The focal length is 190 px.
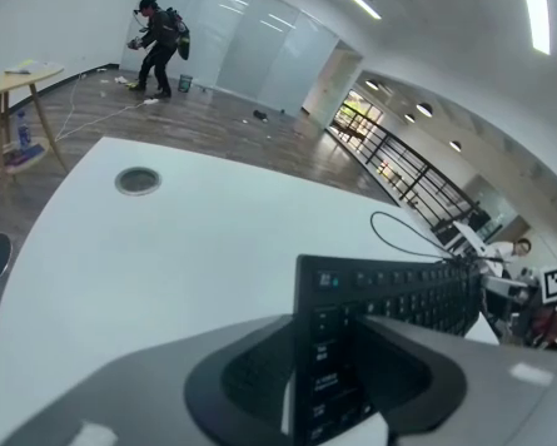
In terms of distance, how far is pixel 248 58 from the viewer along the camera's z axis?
126.47 inches

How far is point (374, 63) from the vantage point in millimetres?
3302

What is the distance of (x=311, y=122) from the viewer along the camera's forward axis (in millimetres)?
4749

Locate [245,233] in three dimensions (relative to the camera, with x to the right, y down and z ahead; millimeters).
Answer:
(-44, 14, 256)

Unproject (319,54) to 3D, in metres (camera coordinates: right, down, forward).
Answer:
(0.742, -3.773, 3.342)

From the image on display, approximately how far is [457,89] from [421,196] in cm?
204.4

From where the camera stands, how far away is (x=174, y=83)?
2952 millimetres

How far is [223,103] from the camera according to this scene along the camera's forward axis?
9.922 ft

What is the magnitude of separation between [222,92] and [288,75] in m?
1.476

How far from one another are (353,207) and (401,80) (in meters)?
4.302

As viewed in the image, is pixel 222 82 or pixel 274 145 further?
pixel 222 82

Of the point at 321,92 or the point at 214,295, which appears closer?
the point at 214,295

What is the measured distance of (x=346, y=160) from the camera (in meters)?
3.454

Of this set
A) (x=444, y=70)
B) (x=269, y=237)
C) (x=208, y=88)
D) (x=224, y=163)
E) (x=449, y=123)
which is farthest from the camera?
(x=449, y=123)

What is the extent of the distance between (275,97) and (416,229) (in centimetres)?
452.5

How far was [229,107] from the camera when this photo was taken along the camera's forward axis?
117.82 inches

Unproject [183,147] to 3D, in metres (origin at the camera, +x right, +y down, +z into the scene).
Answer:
(-0.898, -0.693, 1.665)

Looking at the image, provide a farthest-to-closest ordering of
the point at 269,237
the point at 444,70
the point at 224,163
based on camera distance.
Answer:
the point at 444,70
the point at 224,163
the point at 269,237

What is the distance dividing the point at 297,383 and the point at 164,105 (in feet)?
9.793

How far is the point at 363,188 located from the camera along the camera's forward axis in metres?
2.769

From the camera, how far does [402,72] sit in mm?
2708

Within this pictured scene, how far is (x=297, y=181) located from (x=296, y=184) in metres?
0.019

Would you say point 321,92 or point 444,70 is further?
point 321,92
